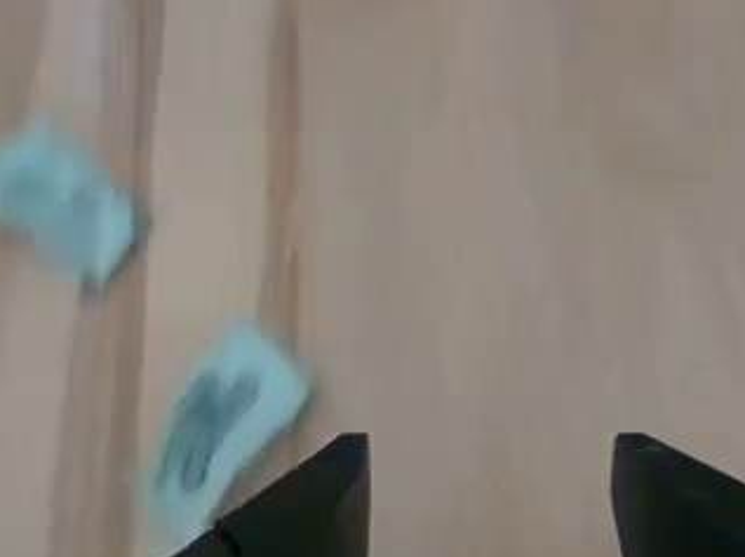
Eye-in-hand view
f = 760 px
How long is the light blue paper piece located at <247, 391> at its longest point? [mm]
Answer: Approximately 53 mm.
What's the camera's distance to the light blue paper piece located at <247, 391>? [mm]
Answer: Roughly 204 mm.
